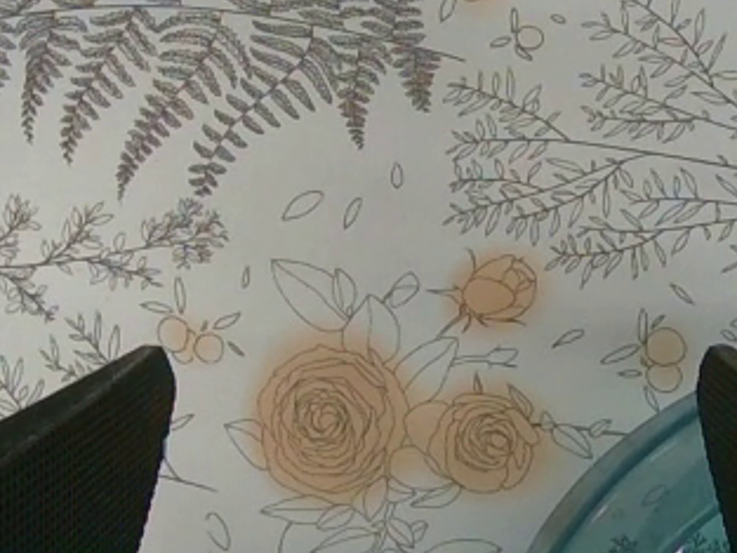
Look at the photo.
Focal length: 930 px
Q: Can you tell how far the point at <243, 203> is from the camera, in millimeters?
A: Estimated at 248 millimeters.
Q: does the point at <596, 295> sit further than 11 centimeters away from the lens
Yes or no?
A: Yes.
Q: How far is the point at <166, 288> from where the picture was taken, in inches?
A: It's 10.0 inches away.
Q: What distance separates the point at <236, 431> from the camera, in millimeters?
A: Its depth is about 252 millimeters.
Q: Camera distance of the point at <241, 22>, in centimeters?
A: It's about 24.5 centimeters away.
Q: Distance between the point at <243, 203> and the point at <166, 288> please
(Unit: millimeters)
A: Looks like 31 millimeters.
